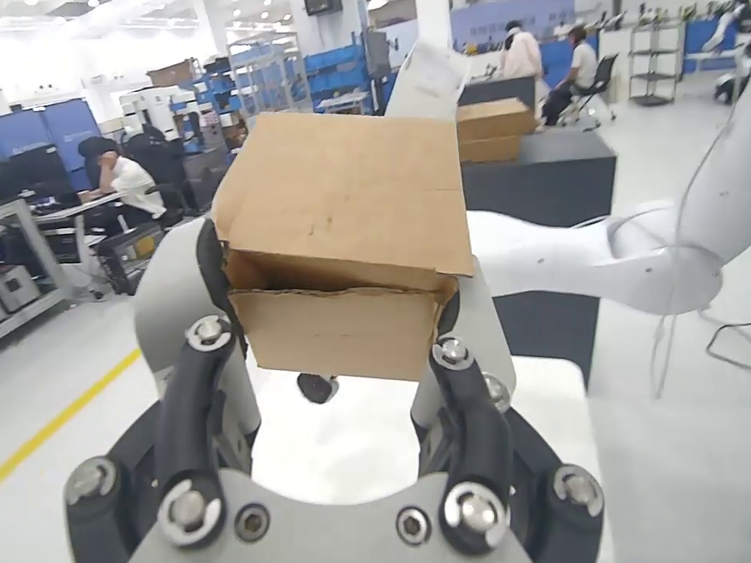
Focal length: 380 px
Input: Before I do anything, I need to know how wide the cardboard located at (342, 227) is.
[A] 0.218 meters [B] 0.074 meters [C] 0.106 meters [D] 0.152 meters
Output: B
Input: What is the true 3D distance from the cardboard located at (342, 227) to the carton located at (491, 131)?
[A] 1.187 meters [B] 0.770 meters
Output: A
